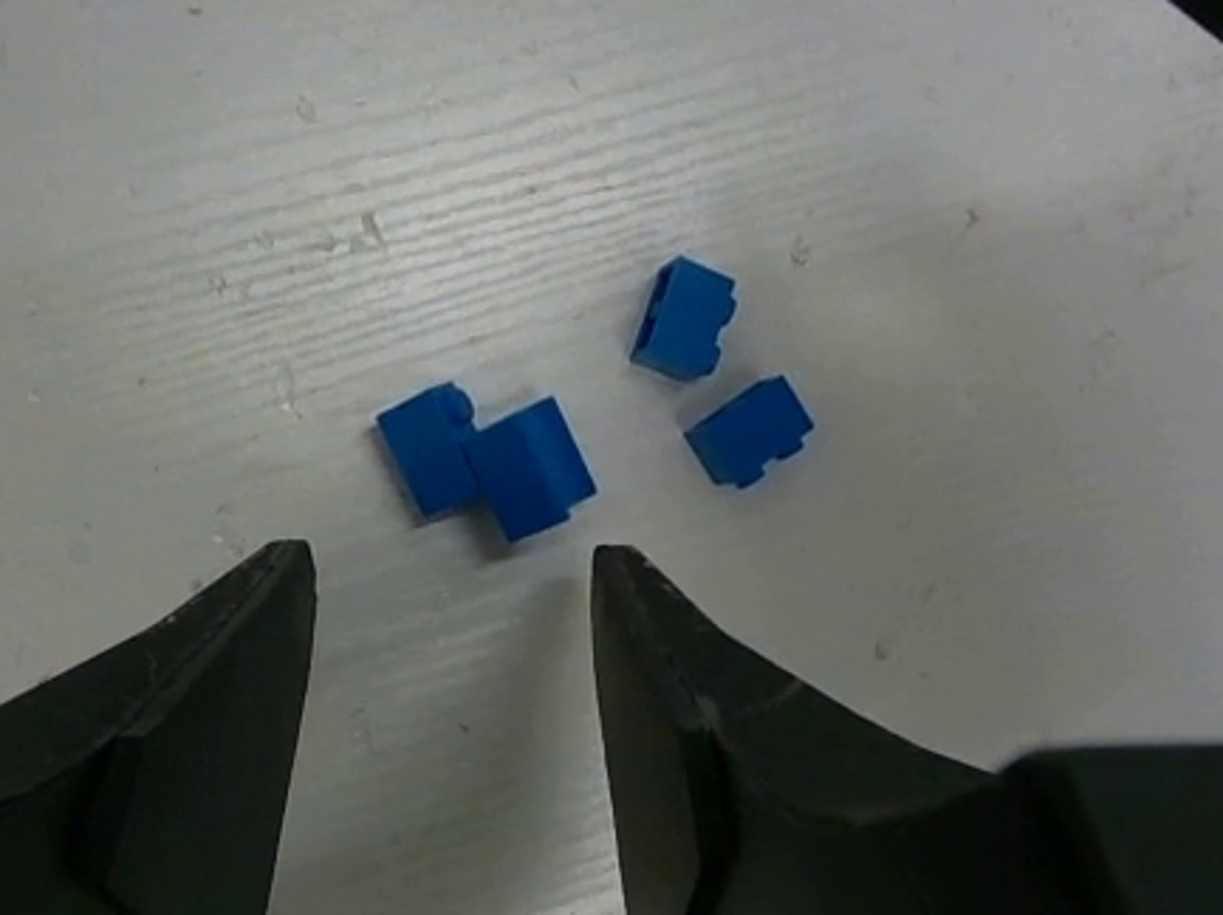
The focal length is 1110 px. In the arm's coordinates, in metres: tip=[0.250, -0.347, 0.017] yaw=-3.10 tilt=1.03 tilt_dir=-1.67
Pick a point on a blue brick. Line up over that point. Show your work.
Blue brick: pixel (687, 317)
Spot straight below the gripper: (454, 569)
Gap right in the image ≈ 0.034 m
Gap up in the image ≈ 0.037 m
Image right, in the arm's axes = (cos(yaw), sin(yaw)) = (cos(-3.10), sin(-3.10)) = (-0.999, -0.042)
Image up, in the arm's axes = (-sin(yaw), cos(yaw)) = (0.042, -0.999)
Move = gap right × image right + gap up × image up = 0.034 × (-0.999, -0.042) + 0.037 × (0.042, -0.999) = (-0.032, -0.038) m
Target = tip + move = (0.250, -0.347) + (-0.032, -0.038) = (0.218, -0.385) m
Length of the move = √((-0.032)² + (-0.038)²) = 0.050 m
Already lined up (within 0.02 m)? 0.050 ≥ 0.02, so no
